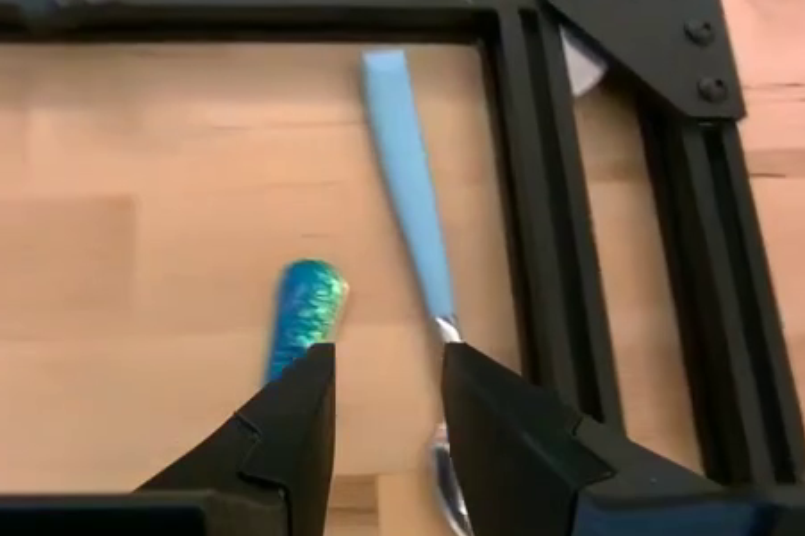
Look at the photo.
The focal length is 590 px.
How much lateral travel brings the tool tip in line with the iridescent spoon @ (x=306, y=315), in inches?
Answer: left by 0.9in
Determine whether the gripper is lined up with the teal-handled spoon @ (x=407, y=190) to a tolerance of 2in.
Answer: yes
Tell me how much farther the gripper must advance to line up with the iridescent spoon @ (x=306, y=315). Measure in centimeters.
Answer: 6.8cm
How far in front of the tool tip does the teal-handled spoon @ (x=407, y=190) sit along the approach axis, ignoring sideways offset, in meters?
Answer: 0.092m
